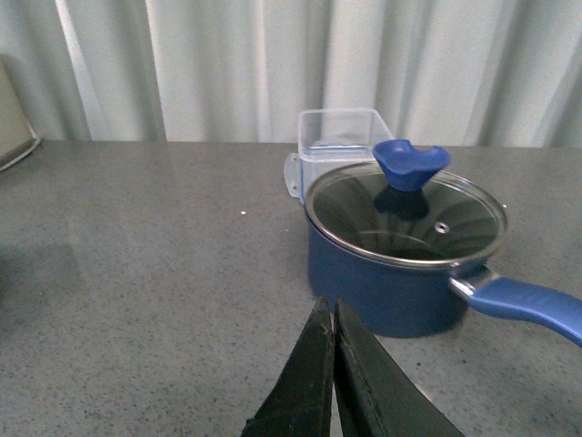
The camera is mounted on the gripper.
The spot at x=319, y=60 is 15 cm above the work surface.
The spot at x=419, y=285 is 7 cm above the work surface.
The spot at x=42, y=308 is 0 cm above the work surface.
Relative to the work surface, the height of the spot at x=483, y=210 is 9 cm.
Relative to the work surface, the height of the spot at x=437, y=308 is 4 cm.
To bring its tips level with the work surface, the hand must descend 18 cm.
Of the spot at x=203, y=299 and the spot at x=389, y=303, the spot at x=389, y=303 is higher.
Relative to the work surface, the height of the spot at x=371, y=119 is 6 cm.
